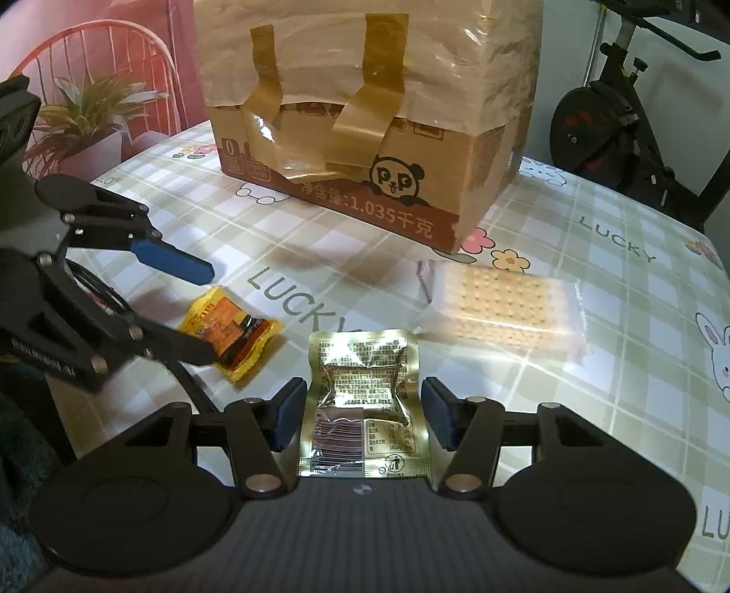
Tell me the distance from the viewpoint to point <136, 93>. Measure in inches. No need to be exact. 18 inches.
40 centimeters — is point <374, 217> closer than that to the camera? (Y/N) Y.
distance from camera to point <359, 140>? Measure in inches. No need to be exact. 7 inches.
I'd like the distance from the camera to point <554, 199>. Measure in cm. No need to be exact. 31 centimeters.
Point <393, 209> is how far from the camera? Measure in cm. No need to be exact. 25 centimeters.
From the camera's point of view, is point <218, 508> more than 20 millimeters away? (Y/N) Y.
